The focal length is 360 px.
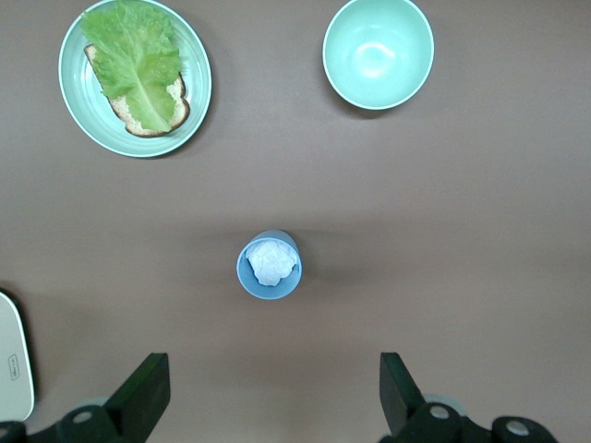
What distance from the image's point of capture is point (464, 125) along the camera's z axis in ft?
1.639

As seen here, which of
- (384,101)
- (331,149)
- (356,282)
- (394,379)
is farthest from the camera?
(356,282)

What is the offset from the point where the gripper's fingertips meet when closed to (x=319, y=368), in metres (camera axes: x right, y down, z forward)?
(0.044, 0.169, 0.412)

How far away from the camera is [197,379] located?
1.907 ft

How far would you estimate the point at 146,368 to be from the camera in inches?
5.25

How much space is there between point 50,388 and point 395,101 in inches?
27.31

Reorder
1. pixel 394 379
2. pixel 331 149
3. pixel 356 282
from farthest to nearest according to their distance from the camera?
pixel 356 282, pixel 331 149, pixel 394 379

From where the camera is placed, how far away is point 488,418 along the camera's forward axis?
595 mm

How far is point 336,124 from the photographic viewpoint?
1.641ft

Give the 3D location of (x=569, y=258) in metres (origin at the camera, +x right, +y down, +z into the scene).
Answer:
(0.411, 0.051, 0.538)

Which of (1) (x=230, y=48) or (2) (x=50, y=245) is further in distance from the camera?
(2) (x=50, y=245)

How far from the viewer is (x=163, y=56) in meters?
0.456

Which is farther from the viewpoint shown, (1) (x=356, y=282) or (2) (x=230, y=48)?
(1) (x=356, y=282)

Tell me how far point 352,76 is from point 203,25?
0.690 ft

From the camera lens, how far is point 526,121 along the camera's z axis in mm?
498

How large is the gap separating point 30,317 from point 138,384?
57.8 cm

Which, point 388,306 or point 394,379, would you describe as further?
point 388,306

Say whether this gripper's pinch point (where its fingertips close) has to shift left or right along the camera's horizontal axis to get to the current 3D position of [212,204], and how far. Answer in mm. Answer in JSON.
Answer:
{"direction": "left", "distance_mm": 115}

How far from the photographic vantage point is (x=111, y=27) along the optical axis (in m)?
0.446

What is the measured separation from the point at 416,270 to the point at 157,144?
420mm

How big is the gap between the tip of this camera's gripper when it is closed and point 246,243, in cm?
37.8

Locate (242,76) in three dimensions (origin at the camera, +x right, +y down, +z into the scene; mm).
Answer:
(-77, -205, 488)

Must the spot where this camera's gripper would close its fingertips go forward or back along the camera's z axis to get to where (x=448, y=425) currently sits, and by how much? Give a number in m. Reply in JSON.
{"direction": "back", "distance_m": 0.066}

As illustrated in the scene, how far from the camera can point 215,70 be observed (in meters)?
0.487

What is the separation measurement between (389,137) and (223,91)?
0.240m

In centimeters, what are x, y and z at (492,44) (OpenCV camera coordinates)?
(26.2, -24.4, 47.8)

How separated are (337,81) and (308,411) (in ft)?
1.684
